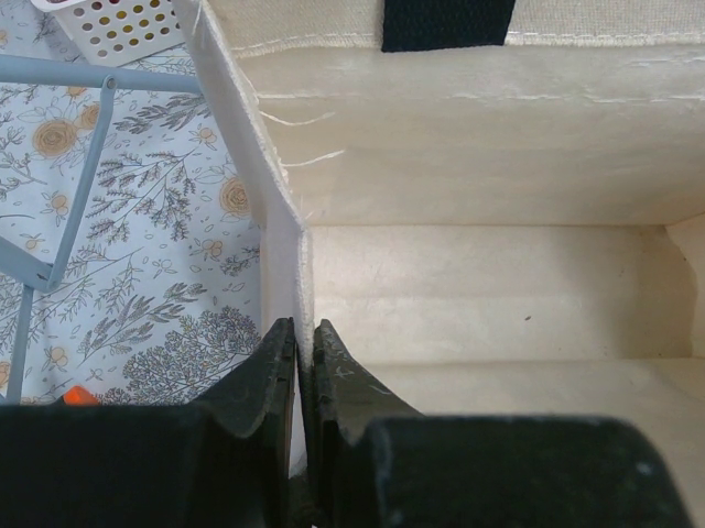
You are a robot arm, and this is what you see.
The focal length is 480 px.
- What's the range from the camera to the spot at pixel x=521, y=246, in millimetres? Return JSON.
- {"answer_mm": 388}
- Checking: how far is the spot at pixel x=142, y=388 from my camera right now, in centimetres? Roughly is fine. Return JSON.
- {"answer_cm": 34}
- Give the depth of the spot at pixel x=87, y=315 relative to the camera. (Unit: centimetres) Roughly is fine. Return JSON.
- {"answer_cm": 35}
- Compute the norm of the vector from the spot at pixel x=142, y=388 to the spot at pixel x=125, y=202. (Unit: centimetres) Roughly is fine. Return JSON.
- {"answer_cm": 16}
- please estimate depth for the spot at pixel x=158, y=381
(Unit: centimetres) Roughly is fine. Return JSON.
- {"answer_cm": 34}
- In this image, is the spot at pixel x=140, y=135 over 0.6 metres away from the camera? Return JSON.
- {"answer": false}
